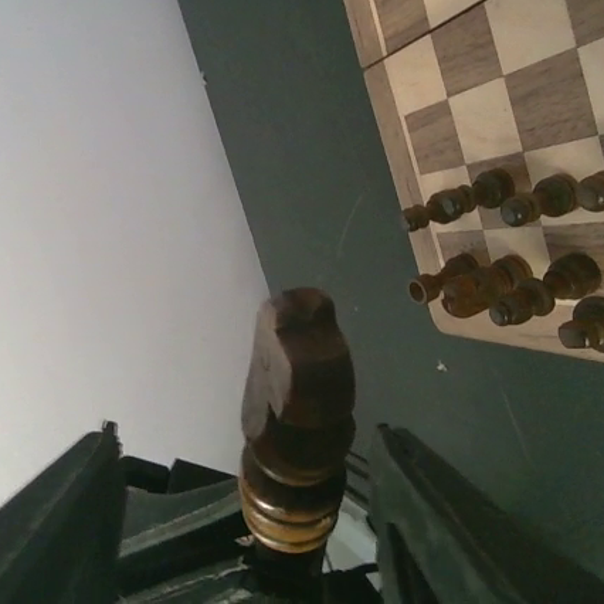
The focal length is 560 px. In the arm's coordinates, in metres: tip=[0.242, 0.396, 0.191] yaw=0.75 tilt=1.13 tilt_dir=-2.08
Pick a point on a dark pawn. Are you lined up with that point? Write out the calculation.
Dark pawn: pixel (572, 277)
Spot straight below the gripper: right of the image
Gap right in the image ≈ -0.035 m
Gap up in the image ≈ -0.048 m
Image right, in the arm's axes = (cos(yaw), sin(yaw)) = (cos(0.75), sin(0.75)) = (0.732, 0.682)
Image up, in the arm's axes = (-sin(yaw), cos(yaw)) = (-0.682, 0.732)
Move = gap right × image right + gap up × image up = -0.035 × (0.732, 0.682) + (-0.048) × (-0.682, 0.732) = (0.007, -0.059) m
New position = tip + move = (0.242, 0.396) + (0.007, -0.059) = (0.249, 0.337) m
Length of the move = √(0.007² + (-0.059)²) = 0.059 m
Lined up (within 0.02 m)? 0.059 ≥ 0.02, so no
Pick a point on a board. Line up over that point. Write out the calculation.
Board: pixel (559, 71)
Spot straight below the gripper: right of the image
Gap right in the image ≈ -0.075 m
Gap up in the image ≈ 0.011 m
Image right, in the arm's axes = (cos(yaw), sin(yaw)) = (cos(0.75), sin(0.75)) = (0.732, 0.682)
Image up, in the arm's axes = (-sin(yaw), cos(yaw)) = (-0.682, 0.732)
Move = gap right × image right + gap up × image up = -0.075 × (0.732, 0.682) + 0.011 × (-0.682, 0.732) = (-0.062, -0.043) m
New position = tip + move = (0.242, 0.396) + (-0.062, -0.043) = (0.180, 0.353) m
Length of the move = √((-0.062)² + (-0.043)²) = 0.075 m
Lined up to begin with (within 0.02 m)? 0.075 ≥ 0.02, so no
